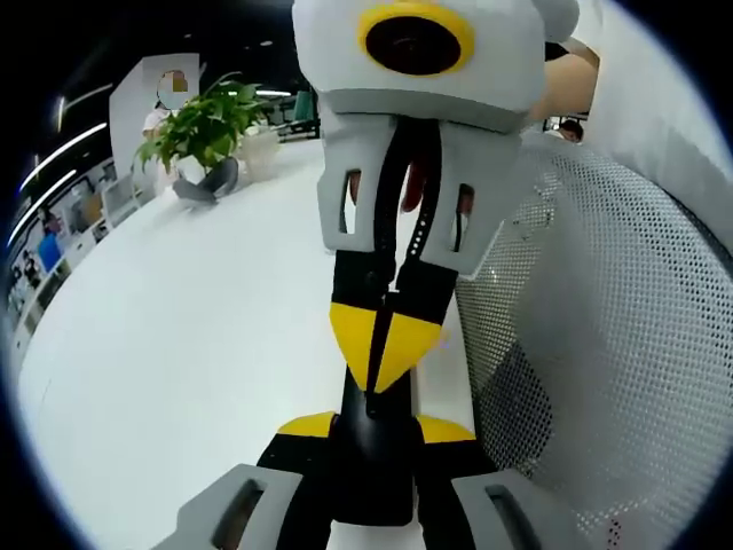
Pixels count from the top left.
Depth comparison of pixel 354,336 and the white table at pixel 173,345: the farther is the white table at pixel 173,345.
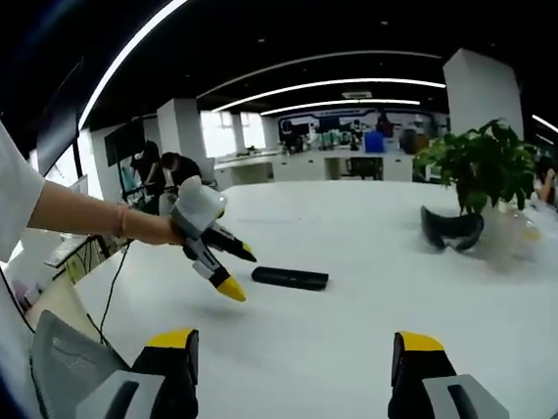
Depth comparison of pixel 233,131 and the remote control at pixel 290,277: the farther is pixel 233,131.
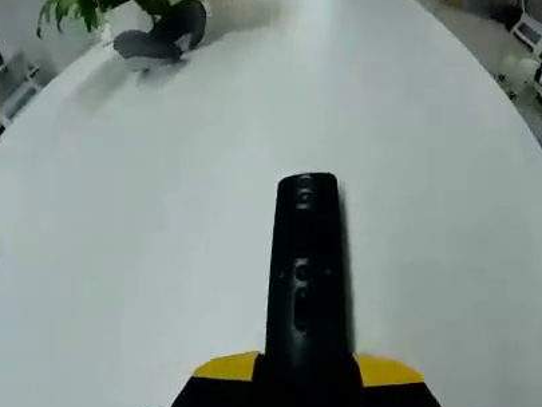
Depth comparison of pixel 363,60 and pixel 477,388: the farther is pixel 363,60.
